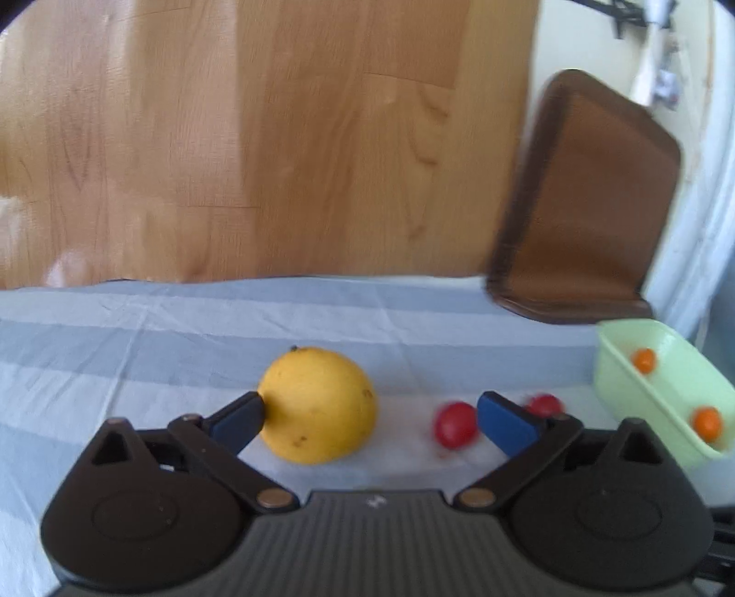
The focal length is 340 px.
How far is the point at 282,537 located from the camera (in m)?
0.047

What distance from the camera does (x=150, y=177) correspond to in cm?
26.9

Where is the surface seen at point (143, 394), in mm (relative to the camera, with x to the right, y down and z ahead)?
(-151, 51, 181)

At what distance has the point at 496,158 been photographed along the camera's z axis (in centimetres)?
33.5

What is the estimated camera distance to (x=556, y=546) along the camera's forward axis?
0.042 m

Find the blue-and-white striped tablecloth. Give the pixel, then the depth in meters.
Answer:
[138,331], 0.233 meters

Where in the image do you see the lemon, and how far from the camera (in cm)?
[318,404], 14.4 cm

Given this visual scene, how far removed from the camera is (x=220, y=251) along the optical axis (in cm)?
33.1

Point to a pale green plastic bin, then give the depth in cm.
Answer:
(616, 372), 23.3 cm

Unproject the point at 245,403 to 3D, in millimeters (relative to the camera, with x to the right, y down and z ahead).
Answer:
(-52, 35, 126)

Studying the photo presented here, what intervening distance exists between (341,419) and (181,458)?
7.8cm

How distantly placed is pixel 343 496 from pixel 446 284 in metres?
0.361

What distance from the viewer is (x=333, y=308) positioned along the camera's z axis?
315 millimetres

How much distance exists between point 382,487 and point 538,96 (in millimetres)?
394

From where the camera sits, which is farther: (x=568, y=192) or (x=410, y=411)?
(x=568, y=192)

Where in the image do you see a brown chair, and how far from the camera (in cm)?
(584, 198), 36.5 cm

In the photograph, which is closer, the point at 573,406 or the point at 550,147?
the point at 573,406

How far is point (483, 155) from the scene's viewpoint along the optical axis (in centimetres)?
33.2

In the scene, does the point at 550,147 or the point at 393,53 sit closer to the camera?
the point at 393,53

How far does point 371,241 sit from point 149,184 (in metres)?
0.249

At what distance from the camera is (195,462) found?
7.2cm
